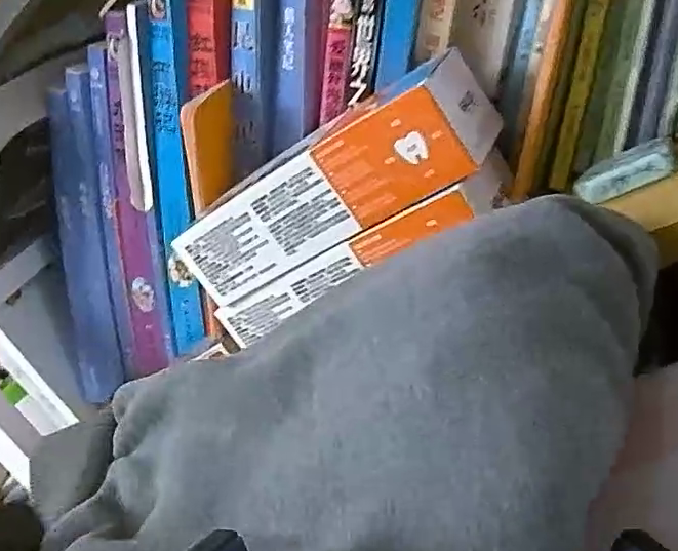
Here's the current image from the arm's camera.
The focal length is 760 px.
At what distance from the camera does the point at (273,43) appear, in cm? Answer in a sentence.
The point at (273,43) appears at a camera distance of 34.6 centimetres.
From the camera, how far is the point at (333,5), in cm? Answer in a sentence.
The distance from the camera to the point at (333,5) is 31.4 centimetres.
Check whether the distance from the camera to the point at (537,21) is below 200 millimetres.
No
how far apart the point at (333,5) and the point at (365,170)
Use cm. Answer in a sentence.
distance from the point at (333,5) to the point at (365,170) is roughly 8.0 centimetres
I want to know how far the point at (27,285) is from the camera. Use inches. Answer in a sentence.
From the viewpoint of this photo, the point at (27,285) is 20.2 inches away.
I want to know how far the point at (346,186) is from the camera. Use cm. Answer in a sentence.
The distance from the camera to the point at (346,186) is 29.8 centimetres.
